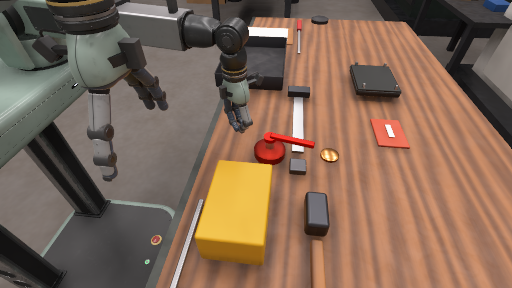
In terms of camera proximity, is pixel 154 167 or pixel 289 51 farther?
pixel 154 167

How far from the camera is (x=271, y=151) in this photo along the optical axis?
0.729m

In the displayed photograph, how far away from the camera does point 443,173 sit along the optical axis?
70.6 cm

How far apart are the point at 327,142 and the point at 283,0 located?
4.842 meters

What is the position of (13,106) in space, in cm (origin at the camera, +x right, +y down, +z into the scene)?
(-53.6, -8.3, 58.5)

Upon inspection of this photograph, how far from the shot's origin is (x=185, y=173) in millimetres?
1828

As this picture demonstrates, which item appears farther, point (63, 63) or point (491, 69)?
point (491, 69)

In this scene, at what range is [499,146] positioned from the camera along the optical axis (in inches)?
30.74

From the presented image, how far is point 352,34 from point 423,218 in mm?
1118

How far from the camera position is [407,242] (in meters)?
0.567

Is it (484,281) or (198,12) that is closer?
(484,281)

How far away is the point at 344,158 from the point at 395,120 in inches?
10.24

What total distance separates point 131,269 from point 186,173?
792 mm

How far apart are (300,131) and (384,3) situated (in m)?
4.331

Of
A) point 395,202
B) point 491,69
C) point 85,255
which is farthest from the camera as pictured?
point 491,69

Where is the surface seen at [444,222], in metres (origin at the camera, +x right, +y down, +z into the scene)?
(0.427, 0.178, 0.601)

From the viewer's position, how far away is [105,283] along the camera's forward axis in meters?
1.065

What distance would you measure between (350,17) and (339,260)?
174.77 inches

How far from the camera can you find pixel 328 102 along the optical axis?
0.953 metres

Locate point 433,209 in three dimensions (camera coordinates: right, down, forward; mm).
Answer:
(419, 155, 626)

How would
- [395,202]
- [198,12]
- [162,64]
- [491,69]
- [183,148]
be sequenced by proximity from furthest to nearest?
[198,12], [162,64], [491,69], [183,148], [395,202]

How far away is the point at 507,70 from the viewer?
2.068 meters

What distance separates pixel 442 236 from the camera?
0.576m
